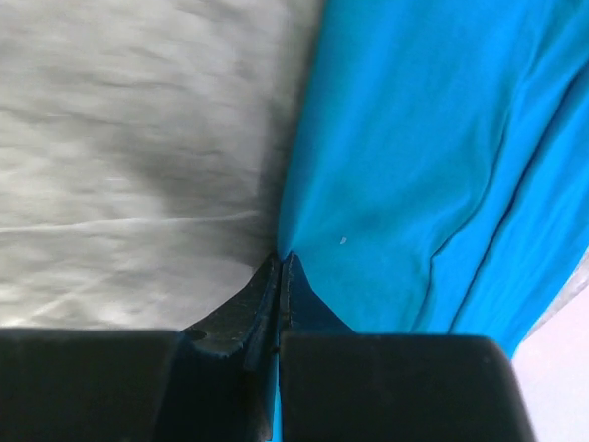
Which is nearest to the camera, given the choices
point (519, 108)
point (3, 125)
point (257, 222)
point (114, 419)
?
point (114, 419)

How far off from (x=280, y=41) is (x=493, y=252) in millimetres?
181

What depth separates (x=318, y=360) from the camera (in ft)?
0.107

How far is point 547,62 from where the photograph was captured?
0.157 m

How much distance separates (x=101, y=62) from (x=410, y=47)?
9.1 cm

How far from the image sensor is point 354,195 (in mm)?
148

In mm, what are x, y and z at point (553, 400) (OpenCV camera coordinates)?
(235, 163, 353)

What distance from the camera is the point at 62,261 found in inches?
4.45

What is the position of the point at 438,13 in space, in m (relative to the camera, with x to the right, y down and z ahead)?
(0.046, -0.066, 0.122)

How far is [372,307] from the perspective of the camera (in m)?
0.196

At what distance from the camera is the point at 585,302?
363mm

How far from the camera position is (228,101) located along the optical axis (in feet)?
0.351

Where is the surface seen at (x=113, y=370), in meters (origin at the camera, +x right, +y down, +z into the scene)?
(-0.015, 0.012, 0.032)

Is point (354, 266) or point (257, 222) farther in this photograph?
point (354, 266)

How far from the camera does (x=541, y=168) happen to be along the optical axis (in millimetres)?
197

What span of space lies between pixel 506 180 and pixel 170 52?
0.558 ft

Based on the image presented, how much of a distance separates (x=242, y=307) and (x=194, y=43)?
0.065 meters

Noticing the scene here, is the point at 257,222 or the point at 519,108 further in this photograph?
the point at 519,108

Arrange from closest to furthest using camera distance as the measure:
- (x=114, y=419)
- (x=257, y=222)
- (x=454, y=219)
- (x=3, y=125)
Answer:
(x=114, y=419) < (x=3, y=125) < (x=257, y=222) < (x=454, y=219)

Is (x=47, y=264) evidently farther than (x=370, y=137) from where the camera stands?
No

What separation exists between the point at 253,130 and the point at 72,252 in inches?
2.49

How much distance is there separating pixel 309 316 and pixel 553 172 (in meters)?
0.190

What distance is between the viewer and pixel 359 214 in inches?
6.07
